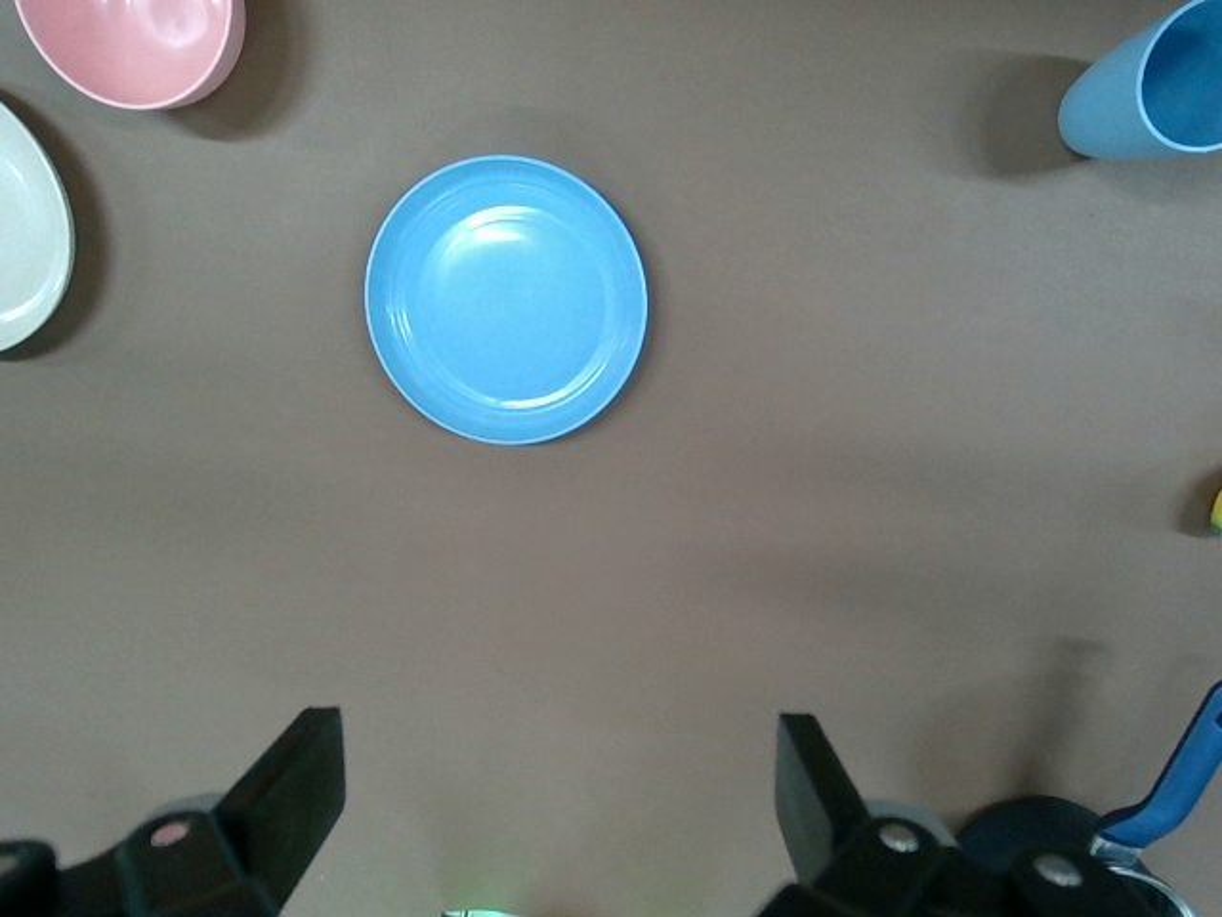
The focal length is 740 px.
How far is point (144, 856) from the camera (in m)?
0.10
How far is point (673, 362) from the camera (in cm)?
54.3
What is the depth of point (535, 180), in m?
0.51
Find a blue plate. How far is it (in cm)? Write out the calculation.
Pixel: (506, 300)
Endpoints: (506, 155), (506, 444)
Apparent size = 444 - 155 = 289 px
Physical size: about 20.0 cm
Distance from the camera = focal length * physical size / apparent size = 740 * 20.0 / 289 = 51.2 cm
